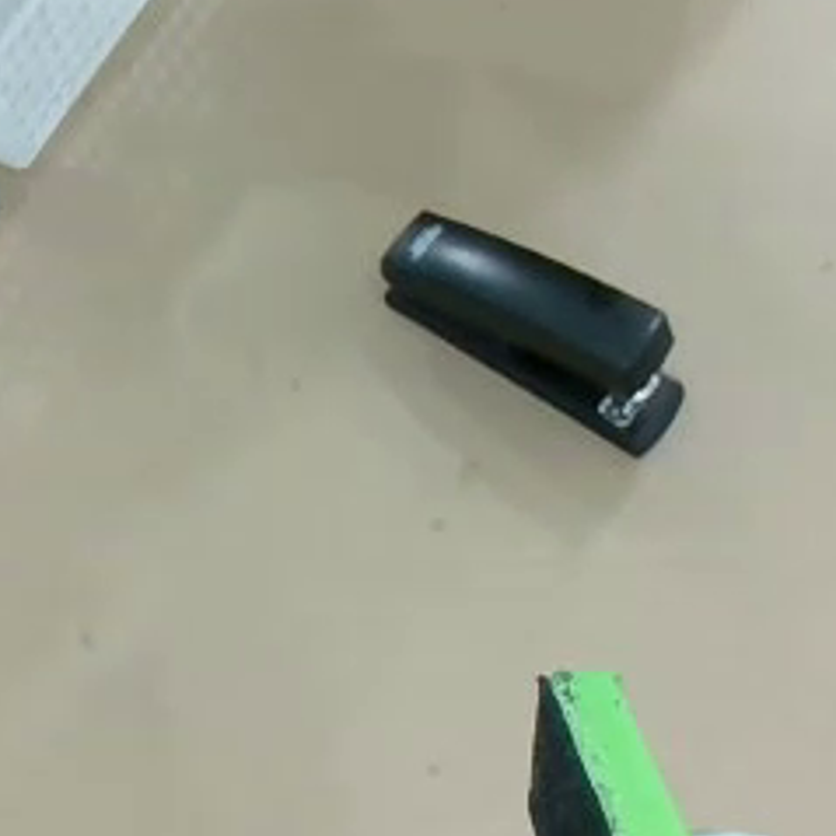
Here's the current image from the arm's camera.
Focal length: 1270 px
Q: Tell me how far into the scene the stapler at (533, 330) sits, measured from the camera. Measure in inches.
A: 16.8 in
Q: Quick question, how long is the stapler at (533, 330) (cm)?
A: 11.9 cm
